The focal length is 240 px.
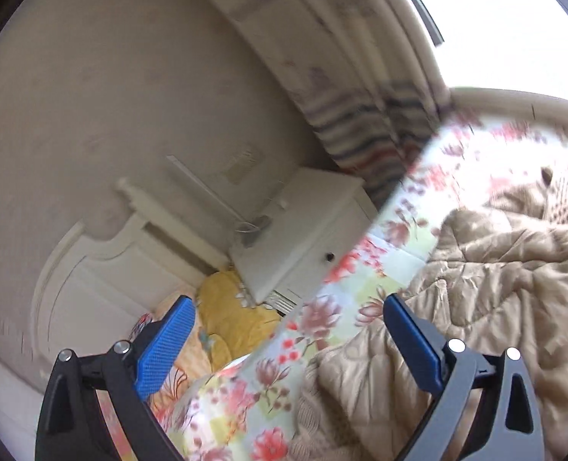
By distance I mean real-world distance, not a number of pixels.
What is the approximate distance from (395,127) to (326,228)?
1.258 ft

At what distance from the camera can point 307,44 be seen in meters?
0.561

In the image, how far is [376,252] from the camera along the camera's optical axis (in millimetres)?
340

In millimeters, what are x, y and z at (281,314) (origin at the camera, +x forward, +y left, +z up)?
(763, 11, -283)

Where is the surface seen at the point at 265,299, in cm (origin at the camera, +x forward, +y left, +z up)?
(71.0, 5.8, -21.5)

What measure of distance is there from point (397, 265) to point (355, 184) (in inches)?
18.61

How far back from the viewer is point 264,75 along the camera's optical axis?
2.803ft

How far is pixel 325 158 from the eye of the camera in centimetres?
108.1

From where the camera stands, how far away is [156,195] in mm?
822

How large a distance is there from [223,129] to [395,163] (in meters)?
0.673

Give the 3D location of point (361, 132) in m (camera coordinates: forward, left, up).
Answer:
(0.718, -0.261, 0.333)

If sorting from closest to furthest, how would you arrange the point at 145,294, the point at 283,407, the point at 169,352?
the point at 169,352 < the point at 283,407 < the point at 145,294

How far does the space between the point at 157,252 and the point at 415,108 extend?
3.338 ft

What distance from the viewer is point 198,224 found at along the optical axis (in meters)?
0.924

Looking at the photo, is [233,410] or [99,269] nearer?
[233,410]

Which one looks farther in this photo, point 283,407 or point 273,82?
point 273,82

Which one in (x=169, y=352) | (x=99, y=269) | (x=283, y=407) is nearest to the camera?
(x=169, y=352)

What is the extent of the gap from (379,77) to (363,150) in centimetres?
28.6

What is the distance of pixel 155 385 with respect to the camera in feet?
0.207

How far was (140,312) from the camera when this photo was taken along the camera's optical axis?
2.877 feet

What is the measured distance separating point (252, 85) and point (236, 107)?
12.2 cm

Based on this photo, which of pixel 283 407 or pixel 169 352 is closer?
pixel 169 352

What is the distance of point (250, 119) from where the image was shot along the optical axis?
0.898m
